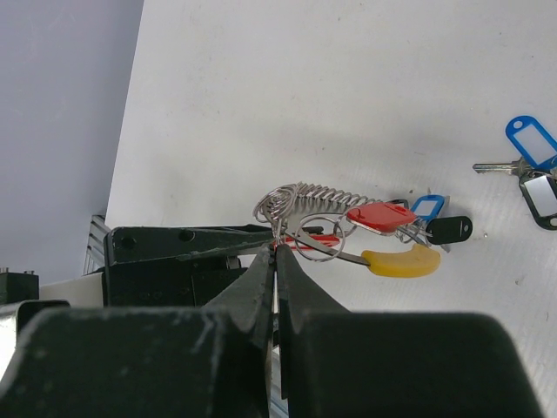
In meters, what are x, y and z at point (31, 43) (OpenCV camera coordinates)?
(-0.435, -0.295, 0.588)

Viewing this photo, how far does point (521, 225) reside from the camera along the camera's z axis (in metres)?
0.266

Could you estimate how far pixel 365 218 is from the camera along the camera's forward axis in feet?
0.638

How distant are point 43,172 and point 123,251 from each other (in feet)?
1.990

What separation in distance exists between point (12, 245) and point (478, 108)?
0.801 meters

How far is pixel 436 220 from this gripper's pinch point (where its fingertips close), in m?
0.178

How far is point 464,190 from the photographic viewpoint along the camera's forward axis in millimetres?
293

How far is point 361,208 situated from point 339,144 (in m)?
0.185

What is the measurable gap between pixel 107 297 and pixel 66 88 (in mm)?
614

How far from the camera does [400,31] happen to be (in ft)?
1.089

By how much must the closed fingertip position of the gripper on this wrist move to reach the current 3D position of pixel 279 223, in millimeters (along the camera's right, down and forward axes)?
(1, -11, 26)

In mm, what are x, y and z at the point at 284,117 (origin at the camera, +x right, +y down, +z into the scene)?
(5, -116, 421)

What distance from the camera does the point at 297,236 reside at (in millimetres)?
178

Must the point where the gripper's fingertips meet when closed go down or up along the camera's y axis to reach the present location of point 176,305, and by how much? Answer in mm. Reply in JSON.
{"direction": "down", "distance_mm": 41}

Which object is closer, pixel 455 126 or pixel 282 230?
pixel 282 230

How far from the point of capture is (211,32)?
1.698 feet

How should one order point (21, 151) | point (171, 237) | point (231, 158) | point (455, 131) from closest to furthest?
point (171, 237)
point (455, 131)
point (231, 158)
point (21, 151)

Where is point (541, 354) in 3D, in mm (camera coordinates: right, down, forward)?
(200, 109, 256)

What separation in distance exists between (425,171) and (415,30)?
0.452ft

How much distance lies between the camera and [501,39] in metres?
0.279

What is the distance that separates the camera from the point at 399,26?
333 millimetres

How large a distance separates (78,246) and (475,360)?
2.840ft

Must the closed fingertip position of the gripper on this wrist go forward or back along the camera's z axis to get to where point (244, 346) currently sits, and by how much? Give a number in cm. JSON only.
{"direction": "back", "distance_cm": 10.4}

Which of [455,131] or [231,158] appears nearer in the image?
[455,131]

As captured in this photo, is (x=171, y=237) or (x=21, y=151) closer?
(x=171, y=237)

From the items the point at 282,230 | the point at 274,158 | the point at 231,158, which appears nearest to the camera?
the point at 282,230

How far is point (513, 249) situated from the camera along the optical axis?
26.9cm
